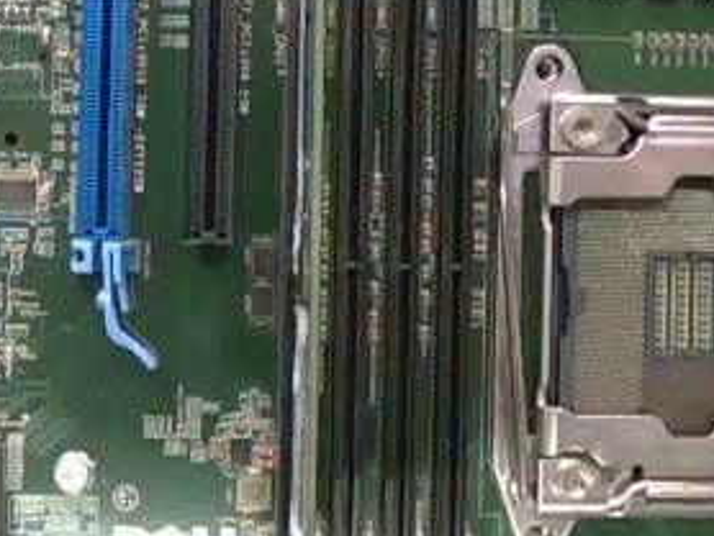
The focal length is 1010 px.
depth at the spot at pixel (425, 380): 204 millimetres.
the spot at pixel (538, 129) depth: 205 millimetres.
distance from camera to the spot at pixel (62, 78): 196 millimetres.
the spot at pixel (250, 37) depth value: 200 millimetres.
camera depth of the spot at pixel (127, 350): 199 millimetres.
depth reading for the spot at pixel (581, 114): 203 millimetres.
